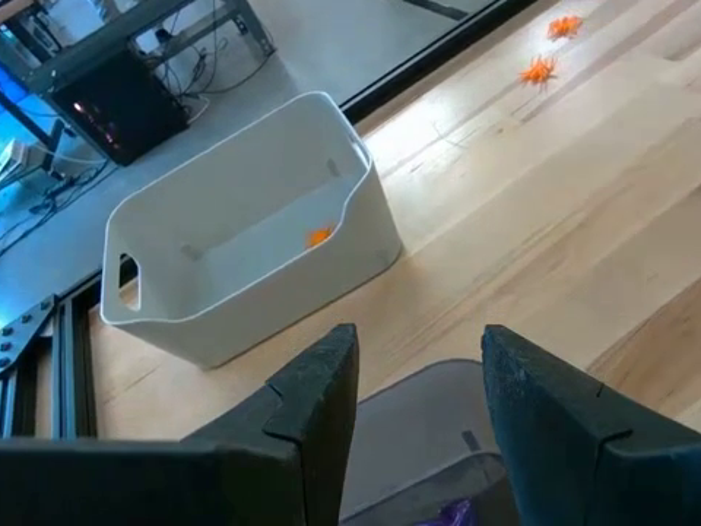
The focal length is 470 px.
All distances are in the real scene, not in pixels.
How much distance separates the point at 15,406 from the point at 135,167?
8.670 ft

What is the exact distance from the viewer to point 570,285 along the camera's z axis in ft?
0.88

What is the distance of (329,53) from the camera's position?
2.67m

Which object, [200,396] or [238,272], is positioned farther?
[238,272]

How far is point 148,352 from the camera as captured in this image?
383 mm

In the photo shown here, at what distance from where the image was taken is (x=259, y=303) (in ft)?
1.01

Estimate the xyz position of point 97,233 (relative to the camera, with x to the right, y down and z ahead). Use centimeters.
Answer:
(-126.6, -15.0, 245.1)

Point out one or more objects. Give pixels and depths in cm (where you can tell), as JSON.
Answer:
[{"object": "white tray", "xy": [247, 263], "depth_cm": 39.8}, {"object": "greyish clear tray", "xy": [421, 430]}]

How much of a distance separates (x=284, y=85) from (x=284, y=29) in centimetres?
74.6

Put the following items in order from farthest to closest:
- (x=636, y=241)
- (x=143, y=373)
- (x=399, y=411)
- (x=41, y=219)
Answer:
(x=41, y=219), (x=143, y=373), (x=636, y=241), (x=399, y=411)

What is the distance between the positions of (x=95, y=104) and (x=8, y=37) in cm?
88.6

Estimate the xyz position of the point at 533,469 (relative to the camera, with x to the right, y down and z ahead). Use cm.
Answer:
(3.1, 3.5, 7.7)

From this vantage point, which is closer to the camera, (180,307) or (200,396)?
(200,396)

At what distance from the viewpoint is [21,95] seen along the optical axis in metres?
3.22

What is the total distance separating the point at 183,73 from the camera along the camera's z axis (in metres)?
3.13

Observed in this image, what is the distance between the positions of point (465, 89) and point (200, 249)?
0.913 feet

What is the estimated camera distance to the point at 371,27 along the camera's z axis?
266.5 cm

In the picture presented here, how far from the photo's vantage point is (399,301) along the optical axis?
0.31 meters
